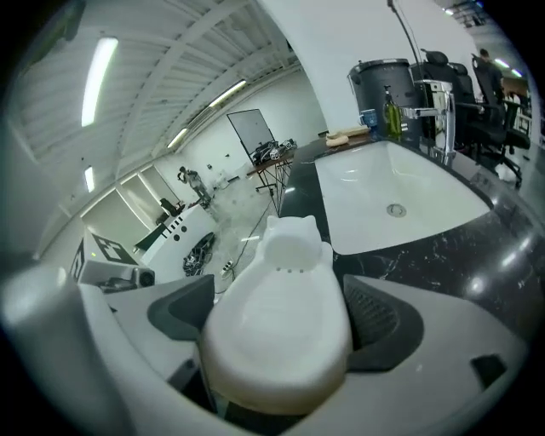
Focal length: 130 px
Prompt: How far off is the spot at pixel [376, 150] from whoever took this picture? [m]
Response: 0.337 metres

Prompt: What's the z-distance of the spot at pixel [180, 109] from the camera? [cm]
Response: 259.2 centimetres

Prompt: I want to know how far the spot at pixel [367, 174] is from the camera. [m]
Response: 0.254 metres

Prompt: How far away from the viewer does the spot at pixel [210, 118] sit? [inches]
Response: 148.6 inches

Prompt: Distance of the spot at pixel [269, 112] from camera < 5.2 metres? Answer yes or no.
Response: Yes

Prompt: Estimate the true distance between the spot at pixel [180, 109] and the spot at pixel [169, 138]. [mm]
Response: 1707 millimetres

